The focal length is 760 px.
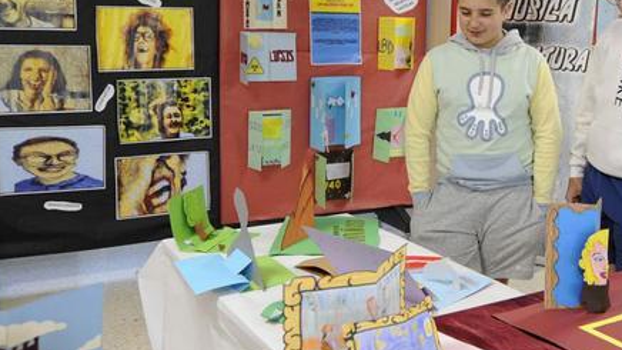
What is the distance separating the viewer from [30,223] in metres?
3.68

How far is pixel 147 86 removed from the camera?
376cm

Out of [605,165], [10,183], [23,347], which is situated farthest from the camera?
[10,183]

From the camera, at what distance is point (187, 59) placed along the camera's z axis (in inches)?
150

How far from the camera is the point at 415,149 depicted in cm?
237

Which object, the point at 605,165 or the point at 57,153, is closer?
the point at 605,165

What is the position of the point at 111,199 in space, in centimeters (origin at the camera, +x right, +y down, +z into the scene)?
(-92, 11, 379)

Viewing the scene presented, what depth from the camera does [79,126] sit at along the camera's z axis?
367 centimetres

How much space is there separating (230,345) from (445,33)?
2876mm

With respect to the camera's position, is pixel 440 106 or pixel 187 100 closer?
pixel 440 106

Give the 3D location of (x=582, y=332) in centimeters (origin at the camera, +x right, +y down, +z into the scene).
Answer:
(48, 28, 130)

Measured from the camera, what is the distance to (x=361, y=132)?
4198mm

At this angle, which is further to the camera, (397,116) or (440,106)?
(397,116)

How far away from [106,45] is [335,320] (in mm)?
2807

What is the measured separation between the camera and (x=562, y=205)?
1364 millimetres

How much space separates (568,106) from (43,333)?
3252 mm

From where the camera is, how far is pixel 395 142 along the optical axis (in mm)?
4280

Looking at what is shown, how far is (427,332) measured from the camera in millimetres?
1138

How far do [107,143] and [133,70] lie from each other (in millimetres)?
360

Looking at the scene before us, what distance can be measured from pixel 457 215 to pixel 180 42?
6.51 ft

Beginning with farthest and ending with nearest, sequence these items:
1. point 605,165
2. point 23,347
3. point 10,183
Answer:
1. point 10,183
2. point 605,165
3. point 23,347

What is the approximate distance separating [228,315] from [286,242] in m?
0.40

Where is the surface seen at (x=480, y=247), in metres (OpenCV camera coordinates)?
(0.53, 0.23, 2.32)
